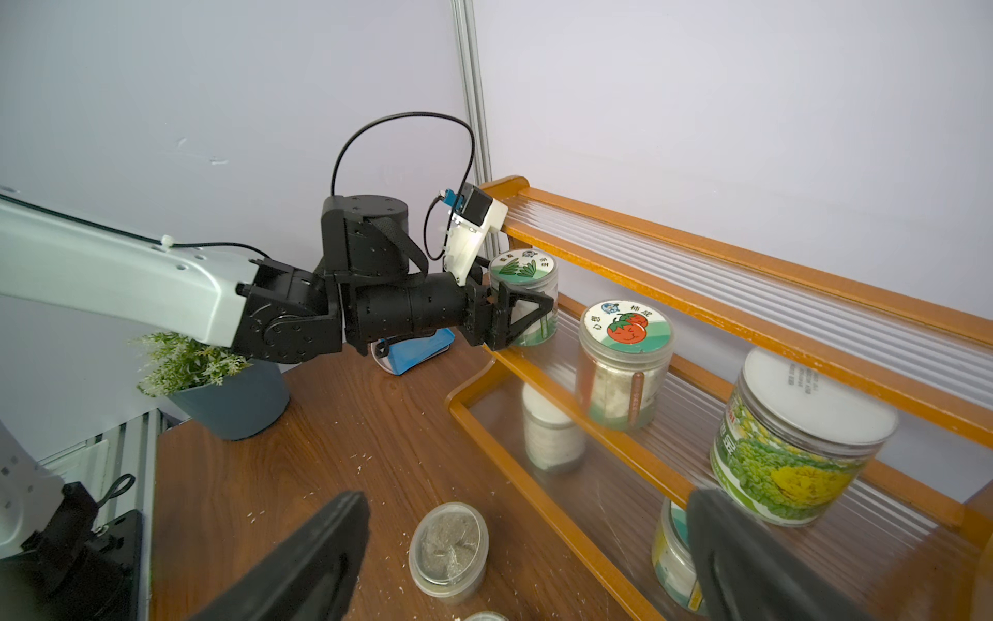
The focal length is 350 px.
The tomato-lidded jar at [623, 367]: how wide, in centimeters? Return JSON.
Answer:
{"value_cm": 7.7}
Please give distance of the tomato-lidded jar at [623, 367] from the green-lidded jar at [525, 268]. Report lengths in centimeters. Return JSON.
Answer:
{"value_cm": 16.9}
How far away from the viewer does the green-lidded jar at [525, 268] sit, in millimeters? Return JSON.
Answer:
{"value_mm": 416}
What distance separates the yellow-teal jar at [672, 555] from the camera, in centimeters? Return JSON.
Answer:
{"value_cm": 31.2}
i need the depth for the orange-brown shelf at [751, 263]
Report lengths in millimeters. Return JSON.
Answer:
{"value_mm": 279}
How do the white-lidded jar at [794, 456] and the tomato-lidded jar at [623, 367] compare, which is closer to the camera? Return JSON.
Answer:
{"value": "white-lidded jar"}
